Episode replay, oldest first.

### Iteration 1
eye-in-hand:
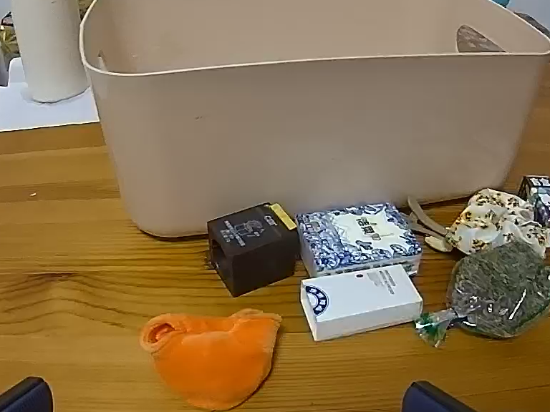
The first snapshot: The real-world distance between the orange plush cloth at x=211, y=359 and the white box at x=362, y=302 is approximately 3.4 inches.

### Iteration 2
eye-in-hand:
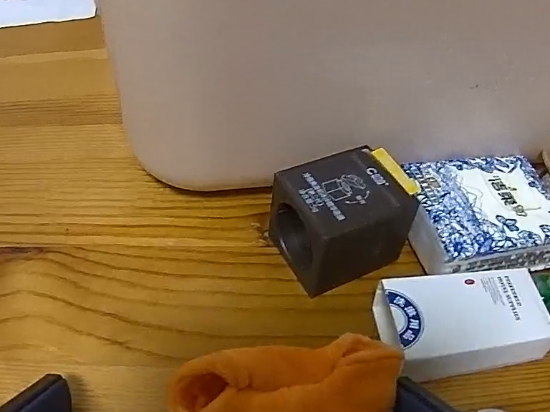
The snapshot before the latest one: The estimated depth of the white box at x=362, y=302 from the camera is 10.6 inches.
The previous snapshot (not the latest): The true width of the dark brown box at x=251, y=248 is 2.1 inches.
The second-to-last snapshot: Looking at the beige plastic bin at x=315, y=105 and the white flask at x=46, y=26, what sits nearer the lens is the beige plastic bin.
